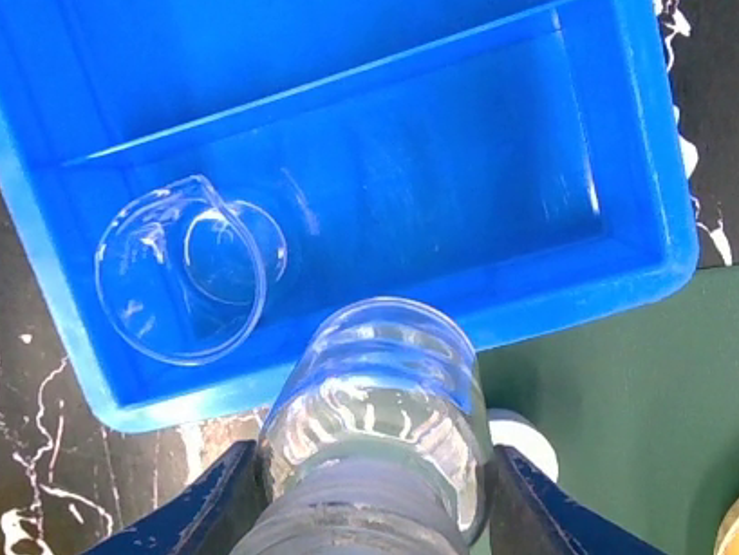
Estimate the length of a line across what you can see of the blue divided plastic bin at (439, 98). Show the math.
Real size ≈ 19.8 cm
Edge pixels: (0, 182), (662, 56)
Size in the image = √((662 − 0)² + (182 − 56)²) = 674 px
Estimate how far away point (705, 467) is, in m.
0.312
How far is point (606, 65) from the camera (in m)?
0.218
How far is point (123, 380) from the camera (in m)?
0.238
